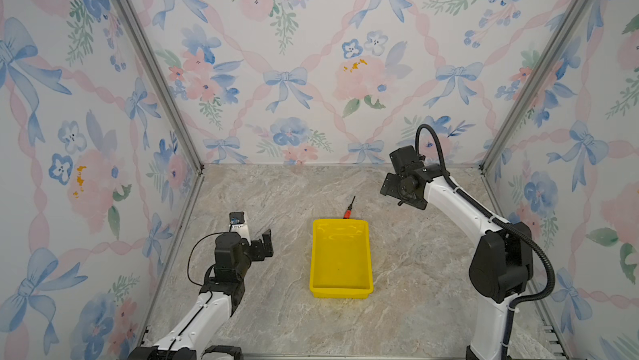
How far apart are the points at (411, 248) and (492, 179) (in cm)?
52.1
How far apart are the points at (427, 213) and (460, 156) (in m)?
0.327
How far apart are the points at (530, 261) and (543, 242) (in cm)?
50.8
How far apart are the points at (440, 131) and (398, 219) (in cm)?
37.9
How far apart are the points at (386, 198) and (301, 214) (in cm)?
32.3
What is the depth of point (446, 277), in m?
0.930
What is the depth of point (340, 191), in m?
1.147
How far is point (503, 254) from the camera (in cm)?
51.5
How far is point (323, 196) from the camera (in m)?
1.131
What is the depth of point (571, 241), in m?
0.832
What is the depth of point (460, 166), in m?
1.256
